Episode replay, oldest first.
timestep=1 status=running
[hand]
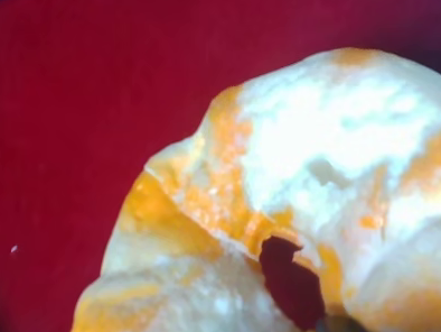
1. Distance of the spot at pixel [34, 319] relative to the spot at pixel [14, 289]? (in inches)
approx. 0.5 inches
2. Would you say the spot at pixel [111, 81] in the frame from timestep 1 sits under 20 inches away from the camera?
yes
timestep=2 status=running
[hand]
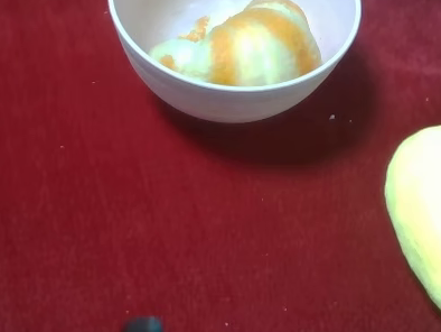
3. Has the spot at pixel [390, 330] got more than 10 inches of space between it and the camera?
yes
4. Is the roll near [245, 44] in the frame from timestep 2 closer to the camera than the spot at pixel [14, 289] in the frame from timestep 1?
no
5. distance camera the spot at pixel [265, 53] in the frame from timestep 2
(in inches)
approx. 14.6 inches
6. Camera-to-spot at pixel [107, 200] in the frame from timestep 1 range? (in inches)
approx. 8.6 inches
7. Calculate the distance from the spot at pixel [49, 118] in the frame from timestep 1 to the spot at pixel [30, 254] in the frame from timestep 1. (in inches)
approx. 1.8 inches
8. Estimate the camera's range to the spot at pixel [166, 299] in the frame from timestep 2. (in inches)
approx. 14.0 inches
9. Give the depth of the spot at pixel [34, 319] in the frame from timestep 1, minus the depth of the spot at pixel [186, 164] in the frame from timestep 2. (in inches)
-7.2 inches
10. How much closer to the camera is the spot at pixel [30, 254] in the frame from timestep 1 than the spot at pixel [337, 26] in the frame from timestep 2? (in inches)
7.3 inches
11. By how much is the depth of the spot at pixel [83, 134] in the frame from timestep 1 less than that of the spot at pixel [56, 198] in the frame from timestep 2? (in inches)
6.1 inches
